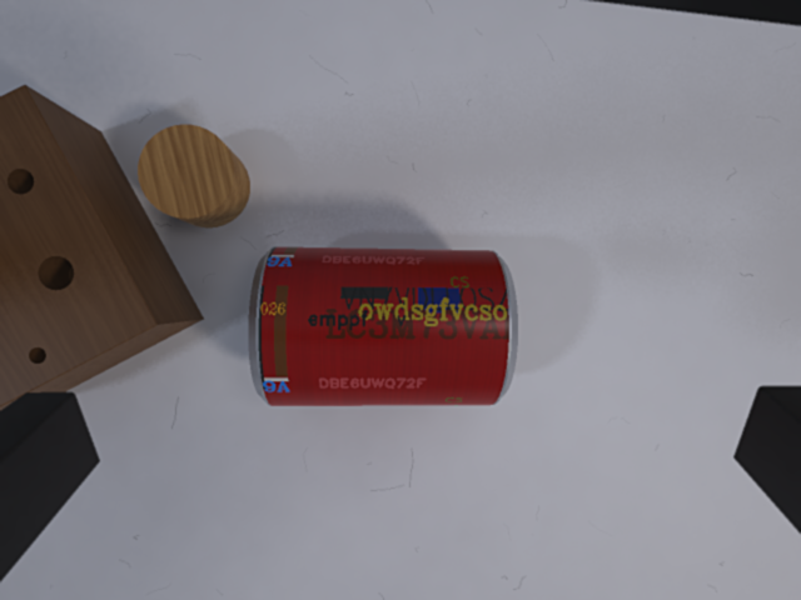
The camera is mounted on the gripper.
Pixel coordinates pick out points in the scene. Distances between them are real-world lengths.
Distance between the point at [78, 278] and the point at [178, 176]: 6.4 centimeters
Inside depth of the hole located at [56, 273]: 2.0 centimeters
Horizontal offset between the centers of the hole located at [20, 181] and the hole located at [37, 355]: 7.3 centimeters
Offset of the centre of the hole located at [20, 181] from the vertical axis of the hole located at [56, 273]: 4.1 centimeters
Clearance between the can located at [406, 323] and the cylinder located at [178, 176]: 3.4 centimeters
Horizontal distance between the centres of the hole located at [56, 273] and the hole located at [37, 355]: 3.5 centimeters
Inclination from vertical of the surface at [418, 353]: 76°
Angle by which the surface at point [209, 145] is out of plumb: 90°
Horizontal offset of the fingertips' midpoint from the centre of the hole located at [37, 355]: 14.6 centimeters
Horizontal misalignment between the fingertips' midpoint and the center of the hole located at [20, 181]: 16.7 centimeters
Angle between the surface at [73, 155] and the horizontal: 90°
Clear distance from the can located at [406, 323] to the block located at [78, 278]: 4.1 centimeters
